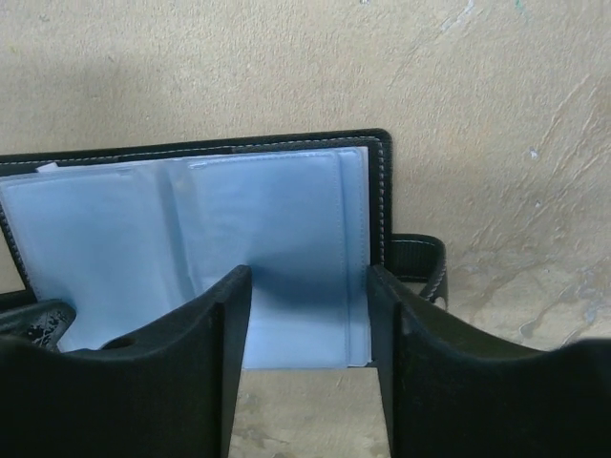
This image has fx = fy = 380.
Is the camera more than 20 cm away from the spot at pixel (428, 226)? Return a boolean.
false
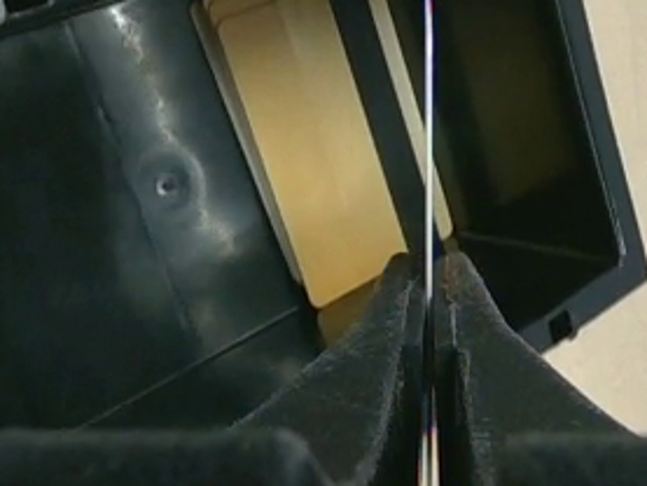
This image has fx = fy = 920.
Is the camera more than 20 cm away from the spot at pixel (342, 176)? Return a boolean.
true
